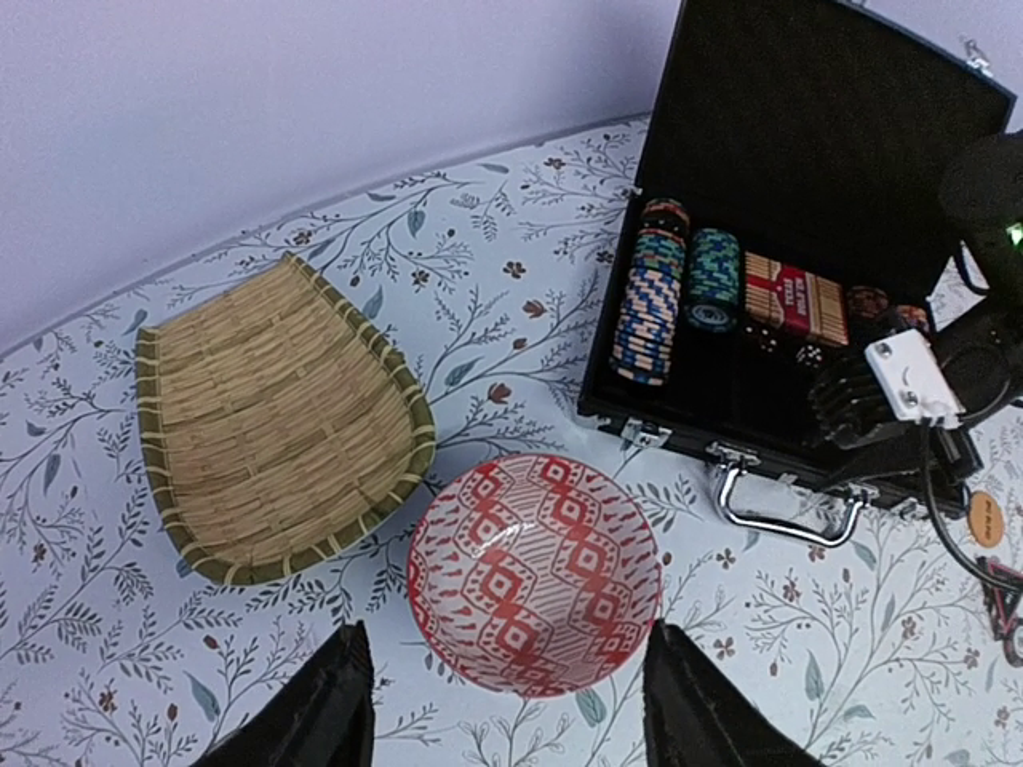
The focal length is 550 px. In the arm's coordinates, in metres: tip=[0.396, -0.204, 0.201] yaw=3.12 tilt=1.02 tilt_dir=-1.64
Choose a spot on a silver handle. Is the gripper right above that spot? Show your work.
Silver handle: at (729, 470)
Going straight down, the gripper lands at: (484, 673)
Offset right in the image ~ 0.147 m
Offset up in the image ~ 0.113 m
Image right, in the arm's axes = (cos(yaw), sin(yaw)) = (cos(3.12), sin(3.12)) = (-1.000, 0.022)
Image up, in the arm's axes = (-sin(yaw), cos(yaw)) = (-0.022, -1.000)
Move = offset right * image right + offset up * image up = 0.147 * (-1.000, 0.022) + 0.113 * (-0.022, -1.000) = (-0.149, -0.110) m
Goal = tip + move = (0.396, -0.204) + (-0.149, -0.110) = (0.247, -0.314) m
Length of the move = sqrt((-0.149)**2 + (-0.110)**2) = 0.185 m
Lined up (within 0.02 m)? 0.185 >= 0.02, so no
